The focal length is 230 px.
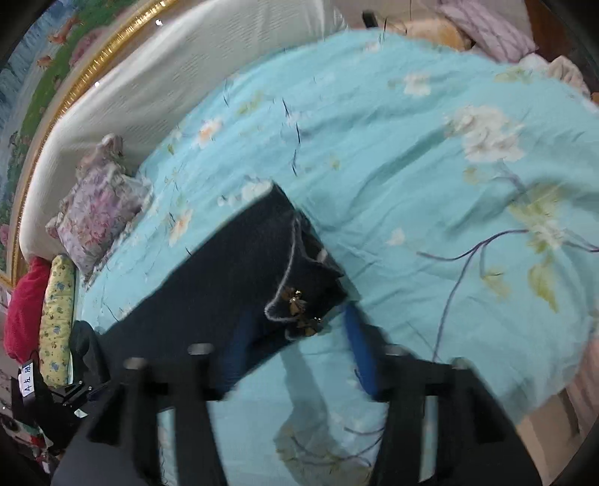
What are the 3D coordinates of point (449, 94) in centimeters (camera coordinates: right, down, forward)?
(16.2, -16.2, 16.5)

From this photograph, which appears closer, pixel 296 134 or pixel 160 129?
pixel 296 134

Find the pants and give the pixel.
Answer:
(232,277)

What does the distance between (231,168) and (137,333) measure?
0.266 meters

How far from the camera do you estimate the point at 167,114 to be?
1.489 ft

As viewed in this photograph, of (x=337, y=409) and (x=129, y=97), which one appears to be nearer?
(x=337, y=409)

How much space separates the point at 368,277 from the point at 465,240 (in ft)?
0.215

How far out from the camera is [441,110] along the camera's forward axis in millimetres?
161

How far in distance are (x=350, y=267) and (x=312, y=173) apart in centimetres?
10.8

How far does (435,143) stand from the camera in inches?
5.55

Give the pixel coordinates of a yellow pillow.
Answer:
[56,318]

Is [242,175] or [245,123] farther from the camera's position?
[245,123]

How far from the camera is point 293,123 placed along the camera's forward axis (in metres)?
0.269

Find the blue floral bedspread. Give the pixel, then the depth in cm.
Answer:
(412, 157), 14.8 cm

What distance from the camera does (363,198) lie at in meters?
0.159

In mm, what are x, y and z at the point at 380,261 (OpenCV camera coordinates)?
(50, 9, 133)

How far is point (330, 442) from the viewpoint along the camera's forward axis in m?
0.095

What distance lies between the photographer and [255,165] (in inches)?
10.60

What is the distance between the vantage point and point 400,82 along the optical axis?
8.35 inches

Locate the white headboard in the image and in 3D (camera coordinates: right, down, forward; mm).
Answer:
(180, 75), at (-298, -435, 407)

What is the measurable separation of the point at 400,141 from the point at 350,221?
0.087m

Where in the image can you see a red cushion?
[26, 307]
